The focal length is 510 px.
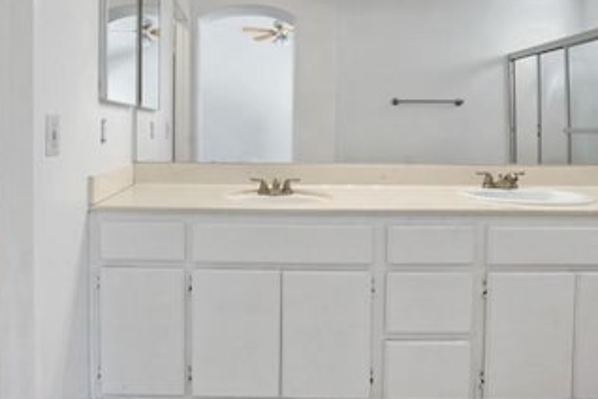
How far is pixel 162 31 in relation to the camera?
228cm

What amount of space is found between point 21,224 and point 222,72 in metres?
1.31

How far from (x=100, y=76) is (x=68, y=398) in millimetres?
1080

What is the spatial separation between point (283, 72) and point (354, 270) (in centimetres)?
100

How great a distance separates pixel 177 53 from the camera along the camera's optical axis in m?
2.32

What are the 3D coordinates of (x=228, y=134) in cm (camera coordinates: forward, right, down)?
(239, -34, -32)

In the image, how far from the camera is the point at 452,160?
2.52 metres

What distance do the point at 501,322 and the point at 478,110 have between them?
0.99 m

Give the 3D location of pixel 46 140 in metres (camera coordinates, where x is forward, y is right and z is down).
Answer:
(1.34, -0.70, -0.16)

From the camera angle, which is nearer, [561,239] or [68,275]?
[68,275]

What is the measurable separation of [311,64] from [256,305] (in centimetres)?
115

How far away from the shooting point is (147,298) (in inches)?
72.4

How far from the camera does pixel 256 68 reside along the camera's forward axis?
2.36m

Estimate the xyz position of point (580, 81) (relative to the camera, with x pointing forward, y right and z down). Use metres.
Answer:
(2.51, 1.30, -0.57)

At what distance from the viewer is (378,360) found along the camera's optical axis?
6.44ft

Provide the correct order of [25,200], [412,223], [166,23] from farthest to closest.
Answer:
[166,23]
[412,223]
[25,200]

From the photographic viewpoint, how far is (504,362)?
6.59 ft

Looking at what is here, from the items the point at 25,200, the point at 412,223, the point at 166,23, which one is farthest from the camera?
the point at 166,23

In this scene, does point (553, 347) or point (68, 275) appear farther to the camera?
point (553, 347)

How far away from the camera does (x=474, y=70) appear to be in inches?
96.7

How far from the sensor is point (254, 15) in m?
2.35

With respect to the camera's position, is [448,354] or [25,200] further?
[448,354]

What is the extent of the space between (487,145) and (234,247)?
1.36m
